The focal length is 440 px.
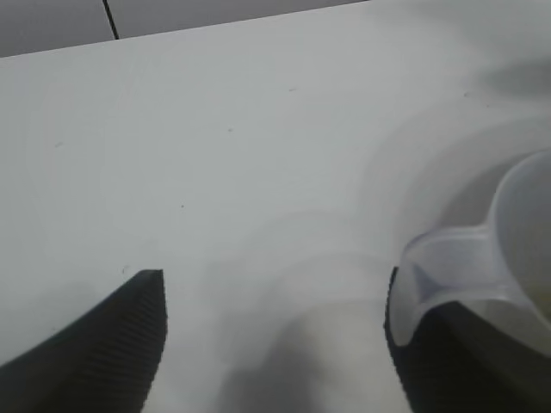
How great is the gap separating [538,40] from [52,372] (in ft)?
1.121

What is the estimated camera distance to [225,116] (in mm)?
262

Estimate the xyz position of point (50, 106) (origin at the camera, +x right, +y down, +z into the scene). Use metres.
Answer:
(-0.144, -0.056, 0.280)

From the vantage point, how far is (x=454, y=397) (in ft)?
0.275

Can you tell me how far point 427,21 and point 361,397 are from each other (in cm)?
26.4

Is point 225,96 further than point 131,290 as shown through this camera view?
Yes

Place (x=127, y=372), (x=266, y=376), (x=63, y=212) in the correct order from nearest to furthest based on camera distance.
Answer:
(x=127, y=372)
(x=266, y=376)
(x=63, y=212)

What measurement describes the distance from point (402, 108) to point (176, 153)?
13.4 centimetres

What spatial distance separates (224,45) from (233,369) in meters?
0.223

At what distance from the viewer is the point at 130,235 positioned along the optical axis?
0.209m

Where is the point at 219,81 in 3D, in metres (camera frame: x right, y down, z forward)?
(-0.039, -0.073, 0.284)

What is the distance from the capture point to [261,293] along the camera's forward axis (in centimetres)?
18.7

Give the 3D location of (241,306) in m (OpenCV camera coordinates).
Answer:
(-0.016, 0.046, 0.183)

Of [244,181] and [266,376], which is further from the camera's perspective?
[244,181]

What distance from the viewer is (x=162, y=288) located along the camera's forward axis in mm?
120

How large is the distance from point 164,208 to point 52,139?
0.300ft

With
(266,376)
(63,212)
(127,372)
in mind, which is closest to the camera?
(127,372)

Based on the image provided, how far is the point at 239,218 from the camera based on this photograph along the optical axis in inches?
8.38

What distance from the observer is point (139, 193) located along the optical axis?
0.225 m

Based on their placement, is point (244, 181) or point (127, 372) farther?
point (244, 181)

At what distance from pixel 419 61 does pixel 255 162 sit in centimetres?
13.9

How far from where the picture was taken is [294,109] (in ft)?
0.876

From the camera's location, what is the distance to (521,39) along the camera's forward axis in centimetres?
30.6
